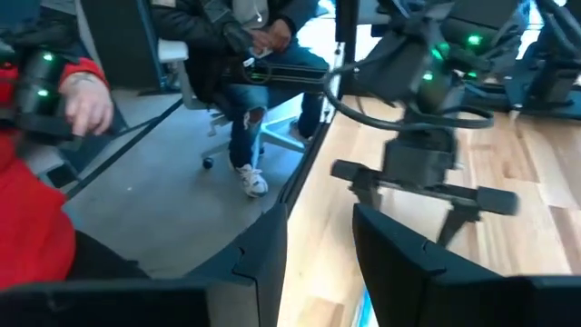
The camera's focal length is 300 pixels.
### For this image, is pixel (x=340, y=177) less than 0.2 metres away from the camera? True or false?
false

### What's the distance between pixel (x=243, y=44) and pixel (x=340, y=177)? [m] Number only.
0.44

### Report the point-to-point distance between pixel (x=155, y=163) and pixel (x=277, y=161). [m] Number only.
0.75

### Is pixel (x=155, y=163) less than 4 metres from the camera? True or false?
true

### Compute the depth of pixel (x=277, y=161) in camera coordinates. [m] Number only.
1.67

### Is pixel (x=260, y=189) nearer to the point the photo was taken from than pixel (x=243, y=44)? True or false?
false

